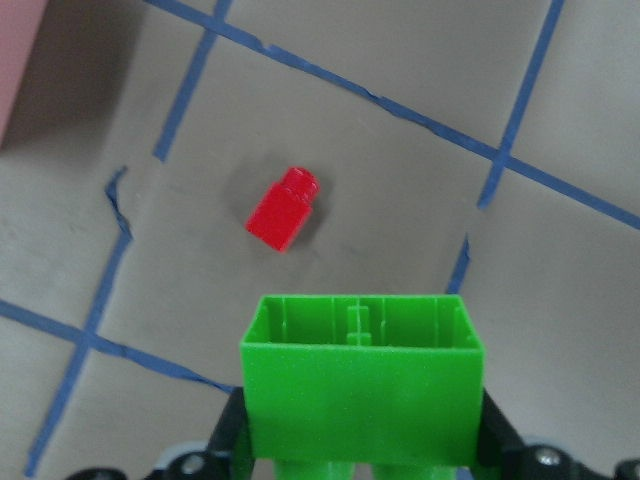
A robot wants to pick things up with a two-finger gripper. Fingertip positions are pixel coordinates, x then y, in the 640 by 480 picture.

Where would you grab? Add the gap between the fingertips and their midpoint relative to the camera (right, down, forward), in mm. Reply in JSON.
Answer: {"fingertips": [[254, 186], [316, 227]], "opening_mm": 53, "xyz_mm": [-26, -24, 334]}

